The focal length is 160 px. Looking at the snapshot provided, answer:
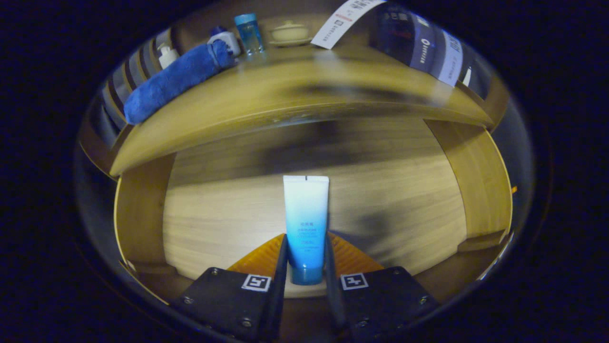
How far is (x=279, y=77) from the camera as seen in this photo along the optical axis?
0.098m

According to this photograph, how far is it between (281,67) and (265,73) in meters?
0.020

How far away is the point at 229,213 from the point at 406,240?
224 millimetres

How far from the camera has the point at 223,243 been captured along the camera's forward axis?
15.6 centimetres

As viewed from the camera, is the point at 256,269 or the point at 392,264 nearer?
the point at 256,269

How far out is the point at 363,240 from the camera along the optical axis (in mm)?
154

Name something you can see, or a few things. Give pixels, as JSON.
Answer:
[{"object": "rolled blue towel", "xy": [171, 83]}, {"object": "white-to-blue tube", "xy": [305, 214]}, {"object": "blue cap", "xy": [218, 30]}, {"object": "small white pump bottle", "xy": [167, 55]}, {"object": "wooden drawer", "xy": [475, 190]}, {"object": "clear blue bottle", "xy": [249, 33]}]

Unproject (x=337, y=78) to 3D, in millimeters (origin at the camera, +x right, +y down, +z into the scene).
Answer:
(23, -87, 94)

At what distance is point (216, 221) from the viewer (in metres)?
0.168

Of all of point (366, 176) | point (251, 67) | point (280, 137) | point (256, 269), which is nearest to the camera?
point (256, 269)

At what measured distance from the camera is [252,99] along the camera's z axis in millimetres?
84

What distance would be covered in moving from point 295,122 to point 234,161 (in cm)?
15.4

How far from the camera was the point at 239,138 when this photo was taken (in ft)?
0.733

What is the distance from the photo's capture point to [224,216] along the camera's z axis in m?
0.171

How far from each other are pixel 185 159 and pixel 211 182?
0.093 m

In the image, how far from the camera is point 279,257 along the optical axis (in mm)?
95

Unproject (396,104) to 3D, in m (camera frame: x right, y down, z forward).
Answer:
(0.059, -0.055, 0.080)

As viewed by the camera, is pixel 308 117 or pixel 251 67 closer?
pixel 308 117
